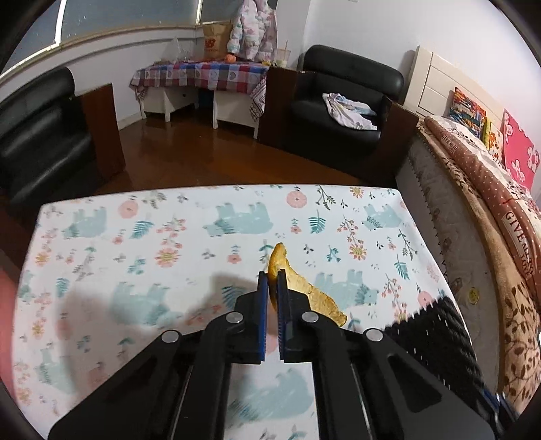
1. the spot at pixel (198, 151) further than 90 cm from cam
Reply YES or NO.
YES
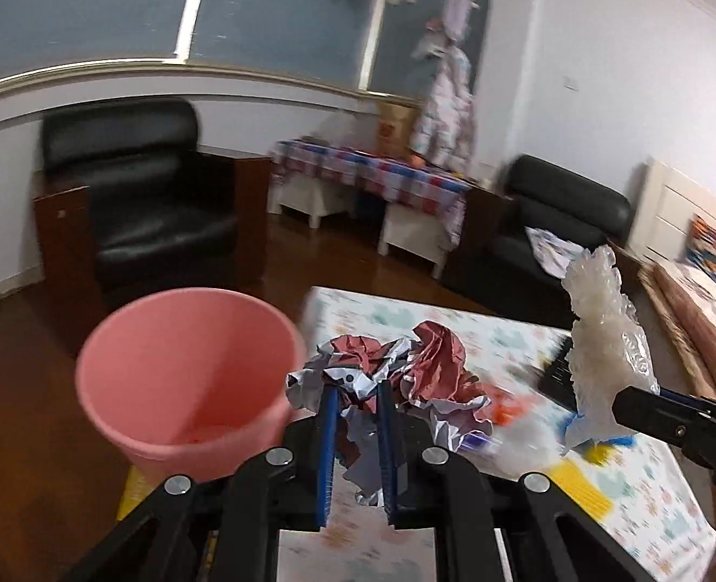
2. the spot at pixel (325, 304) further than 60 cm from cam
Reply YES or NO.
NO
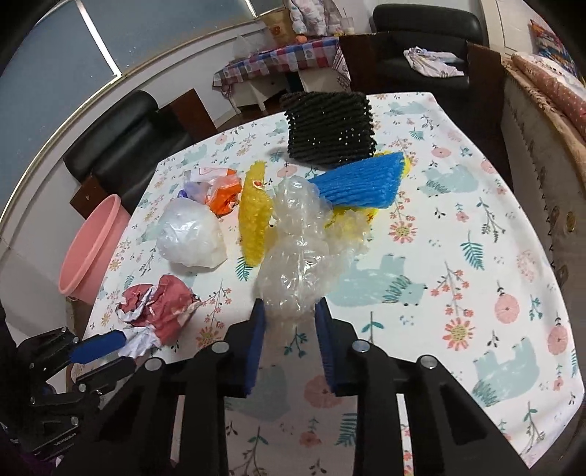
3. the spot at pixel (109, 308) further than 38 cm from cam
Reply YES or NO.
NO
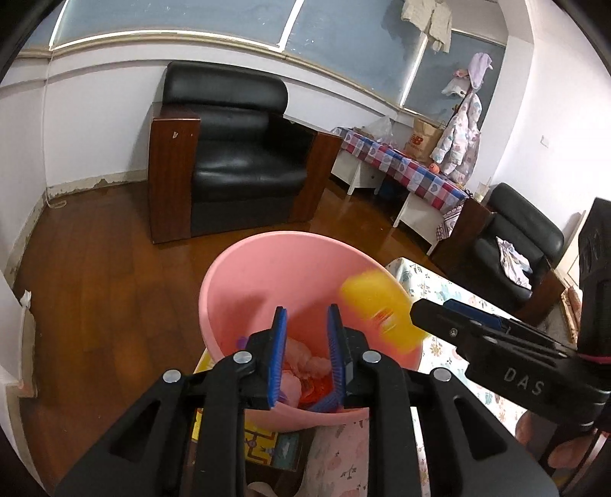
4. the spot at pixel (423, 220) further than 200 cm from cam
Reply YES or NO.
NO
